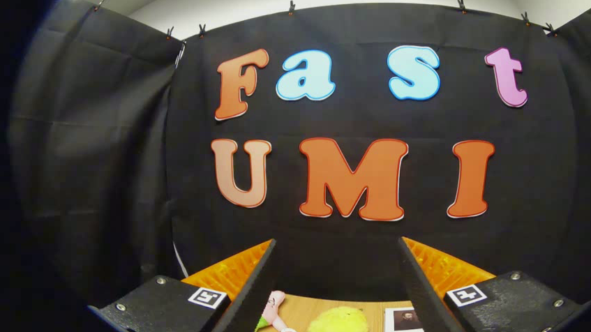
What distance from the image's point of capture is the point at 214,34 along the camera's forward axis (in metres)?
1.040

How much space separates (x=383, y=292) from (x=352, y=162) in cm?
60.8

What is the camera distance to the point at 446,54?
0.614m

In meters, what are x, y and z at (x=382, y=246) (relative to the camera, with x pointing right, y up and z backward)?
(0.291, -0.336, -0.727)

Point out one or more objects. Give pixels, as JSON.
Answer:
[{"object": "fluffy yellow toy", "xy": [339, 326]}]

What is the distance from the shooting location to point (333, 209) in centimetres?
78.9

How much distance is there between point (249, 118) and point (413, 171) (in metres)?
0.670

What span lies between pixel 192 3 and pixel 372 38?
1.660 metres

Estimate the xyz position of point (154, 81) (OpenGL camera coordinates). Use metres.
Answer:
(-0.805, 0.491, -1.003)

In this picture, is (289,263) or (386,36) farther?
(289,263)

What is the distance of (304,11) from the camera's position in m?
0.829

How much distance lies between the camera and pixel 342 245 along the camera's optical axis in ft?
2.565

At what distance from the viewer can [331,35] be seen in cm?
77.7

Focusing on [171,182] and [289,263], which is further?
[171,182]

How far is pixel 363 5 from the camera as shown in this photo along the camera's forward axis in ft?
2.408

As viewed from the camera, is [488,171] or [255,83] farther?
[255,83]

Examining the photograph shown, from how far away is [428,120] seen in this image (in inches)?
25.66

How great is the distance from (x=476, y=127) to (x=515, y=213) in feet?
1.357
